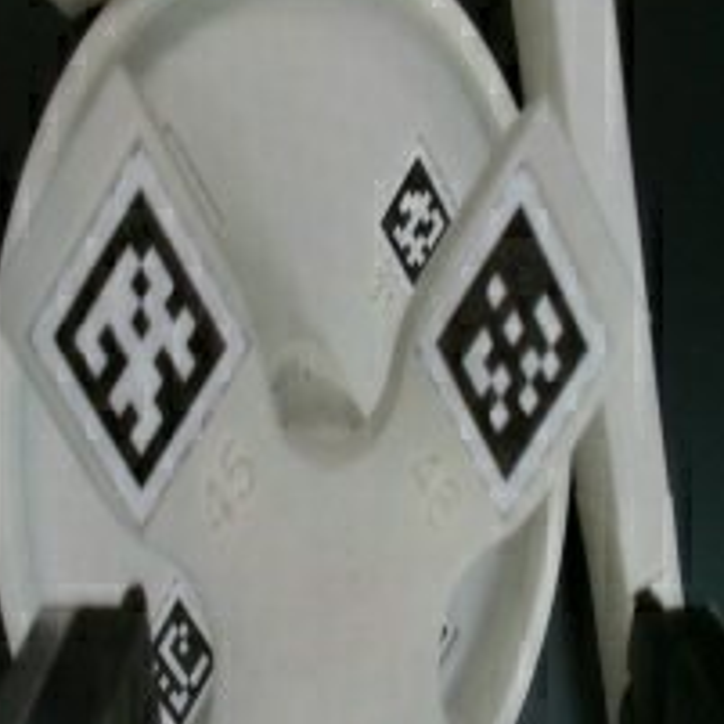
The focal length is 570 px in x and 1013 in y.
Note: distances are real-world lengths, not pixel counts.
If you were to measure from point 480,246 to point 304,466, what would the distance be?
0.121 feet

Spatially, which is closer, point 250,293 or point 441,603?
point 441,603

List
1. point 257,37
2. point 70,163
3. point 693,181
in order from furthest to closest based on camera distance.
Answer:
point 693,181, point 257,37, point 70,163

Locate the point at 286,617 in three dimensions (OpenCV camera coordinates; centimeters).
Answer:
(-1.3, 2.5, 9.9)

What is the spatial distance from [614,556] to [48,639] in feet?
0.645

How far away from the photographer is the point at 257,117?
0.199 meters

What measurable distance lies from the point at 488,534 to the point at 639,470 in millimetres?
128

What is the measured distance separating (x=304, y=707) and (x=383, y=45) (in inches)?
5.54

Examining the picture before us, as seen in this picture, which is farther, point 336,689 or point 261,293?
point 261,293

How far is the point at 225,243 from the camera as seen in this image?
0.659 ft

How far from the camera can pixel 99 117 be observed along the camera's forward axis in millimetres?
88

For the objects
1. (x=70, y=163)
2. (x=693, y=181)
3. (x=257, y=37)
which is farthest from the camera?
(x=693, y=181)

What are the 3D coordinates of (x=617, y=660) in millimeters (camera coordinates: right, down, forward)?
(101, 66, 228)

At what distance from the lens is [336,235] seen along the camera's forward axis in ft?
0.678

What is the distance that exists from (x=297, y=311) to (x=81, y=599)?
9.4 cm

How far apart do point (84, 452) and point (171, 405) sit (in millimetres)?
14

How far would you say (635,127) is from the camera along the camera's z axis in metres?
0.226

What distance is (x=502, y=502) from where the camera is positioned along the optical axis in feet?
0.335

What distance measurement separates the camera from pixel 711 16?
0.228m

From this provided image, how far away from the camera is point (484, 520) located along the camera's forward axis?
10.2 centimetres

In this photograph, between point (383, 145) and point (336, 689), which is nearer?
point (336, 689)

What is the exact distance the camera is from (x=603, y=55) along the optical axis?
18.8 cm

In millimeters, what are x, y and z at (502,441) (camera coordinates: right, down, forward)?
(25, 8, 101)
